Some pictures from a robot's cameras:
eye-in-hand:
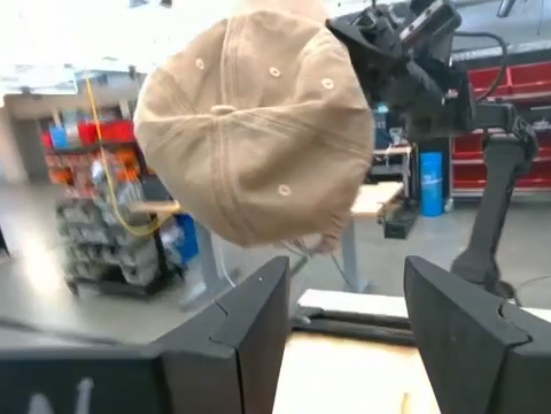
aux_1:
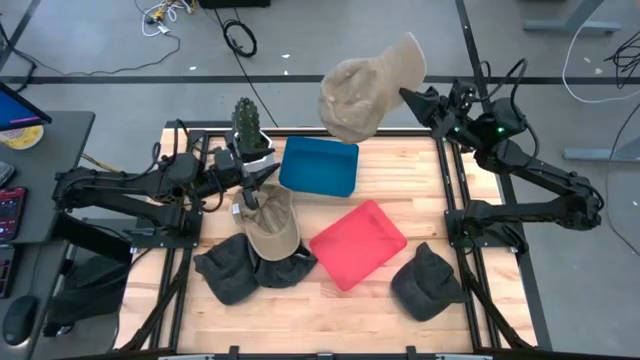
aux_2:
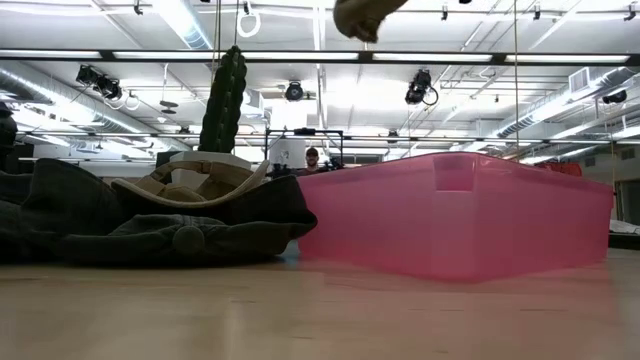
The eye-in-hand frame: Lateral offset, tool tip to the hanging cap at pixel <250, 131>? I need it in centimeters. 6.1 left
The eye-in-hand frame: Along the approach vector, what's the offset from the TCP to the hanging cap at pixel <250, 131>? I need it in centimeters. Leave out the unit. 19.7
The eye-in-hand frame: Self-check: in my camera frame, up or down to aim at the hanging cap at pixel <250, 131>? up
